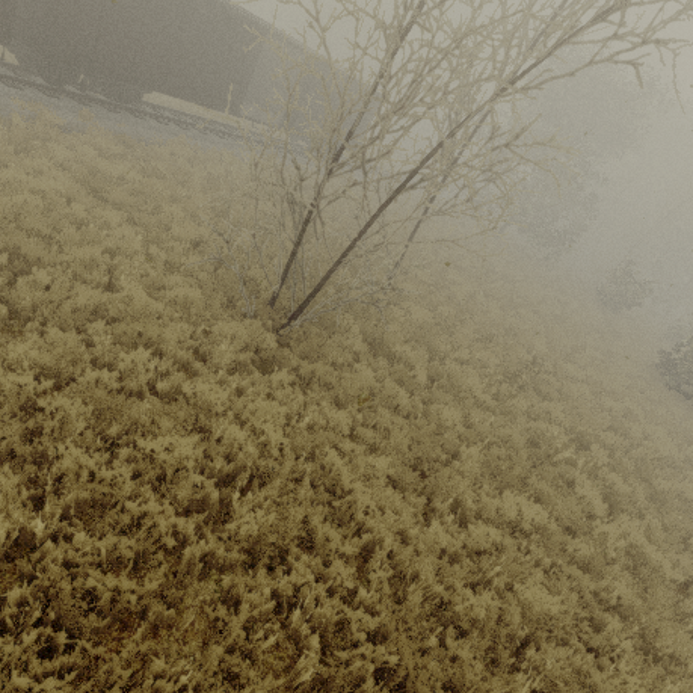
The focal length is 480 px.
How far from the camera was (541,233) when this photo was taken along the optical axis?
105ft

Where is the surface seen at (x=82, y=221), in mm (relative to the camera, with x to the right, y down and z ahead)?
(-5353, -2596, 10037)

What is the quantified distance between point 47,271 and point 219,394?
378 centimetres

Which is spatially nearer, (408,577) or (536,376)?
(408,577)

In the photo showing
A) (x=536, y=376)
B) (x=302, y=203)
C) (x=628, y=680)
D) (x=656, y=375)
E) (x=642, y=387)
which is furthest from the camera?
(x=656, y=375)

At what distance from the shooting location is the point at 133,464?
5466 mm

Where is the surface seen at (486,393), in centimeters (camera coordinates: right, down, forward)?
(328, 104, 1110)

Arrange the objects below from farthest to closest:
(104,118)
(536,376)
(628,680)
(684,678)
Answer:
(104,118)
(536,376)
(684,678)
(628,680)

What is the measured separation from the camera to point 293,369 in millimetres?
8857

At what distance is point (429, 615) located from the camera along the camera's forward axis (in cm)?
602

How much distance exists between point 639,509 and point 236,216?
1205cm

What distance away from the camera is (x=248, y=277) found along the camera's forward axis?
11354mm

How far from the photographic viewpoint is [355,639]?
4951 mm

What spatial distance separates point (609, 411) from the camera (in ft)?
45.0

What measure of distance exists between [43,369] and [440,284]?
46.1 feet

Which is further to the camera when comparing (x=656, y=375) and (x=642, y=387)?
(x=656, y=375)

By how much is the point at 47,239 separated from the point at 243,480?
5.95 m

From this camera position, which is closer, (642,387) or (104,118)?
(104,118)

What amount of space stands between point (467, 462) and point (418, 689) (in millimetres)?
4260

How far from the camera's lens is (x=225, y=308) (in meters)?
10.1

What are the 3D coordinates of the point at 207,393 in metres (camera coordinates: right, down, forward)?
(-1.88, 0.61, 6.80)

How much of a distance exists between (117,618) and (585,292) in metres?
32.3

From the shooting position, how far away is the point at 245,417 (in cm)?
676
